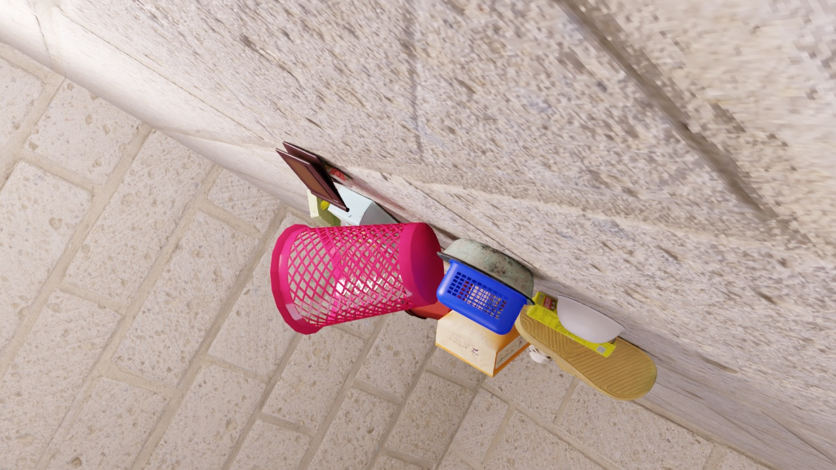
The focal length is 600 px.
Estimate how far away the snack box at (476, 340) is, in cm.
122.7
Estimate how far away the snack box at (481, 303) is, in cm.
110.1
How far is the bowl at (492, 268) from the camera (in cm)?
86.0
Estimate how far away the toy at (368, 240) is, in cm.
131.4
